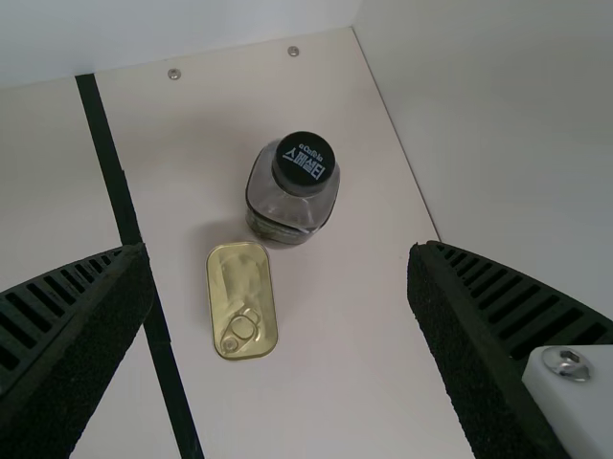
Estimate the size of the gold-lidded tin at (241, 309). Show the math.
True size ≈ 9.9 cm
Edges: (235, 243), (247, 358)
Size in pixels = √((247 − 235)² + (358 − 243)²) = 116 px
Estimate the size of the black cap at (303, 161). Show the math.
True size ≈ 4.1 cm
Edges: (293, 194), (313, 134)
Size in pixels = √((313 − 293)² + (194 − 134)²) = 63 px
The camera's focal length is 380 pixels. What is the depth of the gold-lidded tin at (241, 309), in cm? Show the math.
Distance = focal length × true size ÷ size in pixels = 380 × 9.9 ÷ 116 = 32.4 cm
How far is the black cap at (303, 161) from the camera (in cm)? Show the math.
Distance = focal length × true size ÷ size in pixels = 380 × 4.1 ÷ 63 = 24.7 cm
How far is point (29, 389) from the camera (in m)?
0.062
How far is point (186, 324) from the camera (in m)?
0.357
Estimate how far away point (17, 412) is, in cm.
6.1
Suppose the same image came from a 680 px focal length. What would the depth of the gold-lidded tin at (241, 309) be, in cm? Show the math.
Distance = focal length × true size ÷ size in pixels = 680 × 9.9 ÷ 116 = 58.0 cm
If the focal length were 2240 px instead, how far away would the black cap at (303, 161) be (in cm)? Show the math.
Distance = focal length × true size ÷ size in pixels = 2240 × 4.1 ÷ 63 = 145.8 cm
